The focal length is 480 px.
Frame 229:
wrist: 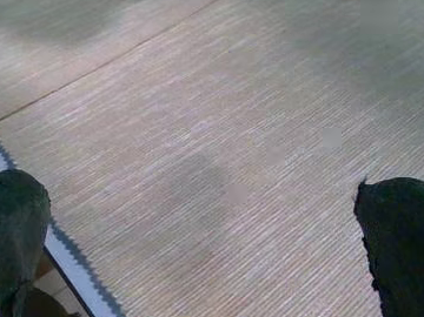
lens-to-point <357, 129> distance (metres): 0.208
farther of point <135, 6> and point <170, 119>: point <135, 6>
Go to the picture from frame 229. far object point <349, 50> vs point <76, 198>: point <349, 50>
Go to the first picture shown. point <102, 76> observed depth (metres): 0.228
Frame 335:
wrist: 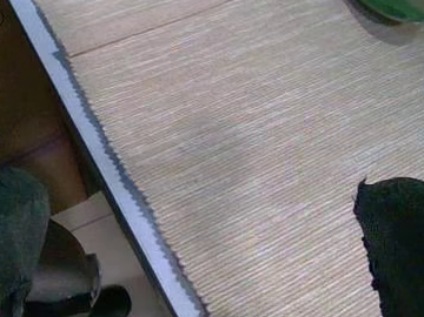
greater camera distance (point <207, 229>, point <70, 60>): point <70, 60>
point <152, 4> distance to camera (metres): 0.227
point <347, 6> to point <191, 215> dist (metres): 0.134
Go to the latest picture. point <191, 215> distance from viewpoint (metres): 0.171
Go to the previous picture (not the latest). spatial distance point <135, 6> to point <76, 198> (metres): 0.125
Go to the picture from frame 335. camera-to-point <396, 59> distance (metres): 0.217
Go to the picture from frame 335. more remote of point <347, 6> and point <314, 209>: point <347, 6>
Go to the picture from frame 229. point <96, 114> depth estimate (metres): 0.214
